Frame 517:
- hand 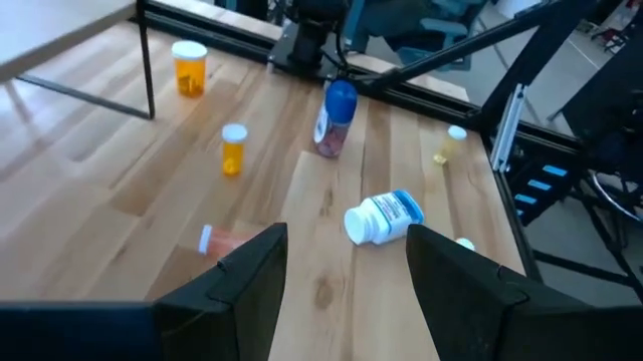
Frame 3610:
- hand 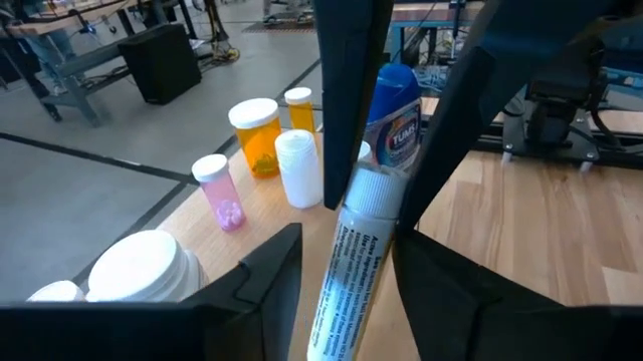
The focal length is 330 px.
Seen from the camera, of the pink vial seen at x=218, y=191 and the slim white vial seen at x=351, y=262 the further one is the pink vial.
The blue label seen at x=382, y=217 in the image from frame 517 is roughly 54 mm across.
